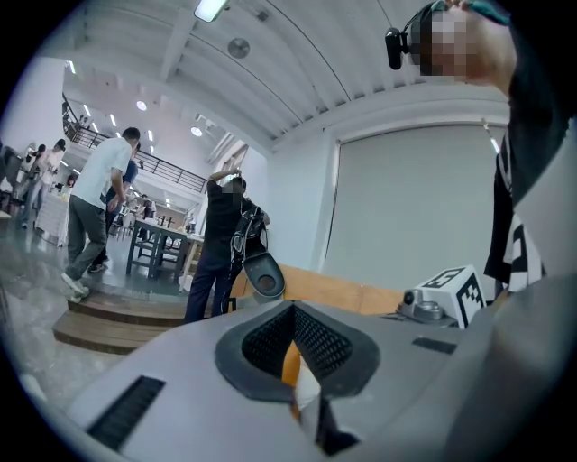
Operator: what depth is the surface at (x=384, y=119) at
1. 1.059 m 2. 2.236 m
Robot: 1
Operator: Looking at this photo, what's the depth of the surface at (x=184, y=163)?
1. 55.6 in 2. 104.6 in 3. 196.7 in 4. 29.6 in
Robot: 3
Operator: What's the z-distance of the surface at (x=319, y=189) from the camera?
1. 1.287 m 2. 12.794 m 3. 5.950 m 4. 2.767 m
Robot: 1
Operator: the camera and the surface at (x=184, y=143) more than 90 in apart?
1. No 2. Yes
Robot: 2
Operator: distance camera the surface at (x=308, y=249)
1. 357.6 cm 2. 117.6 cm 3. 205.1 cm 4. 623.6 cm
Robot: 2
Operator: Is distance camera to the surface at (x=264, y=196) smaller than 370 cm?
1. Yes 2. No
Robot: 1
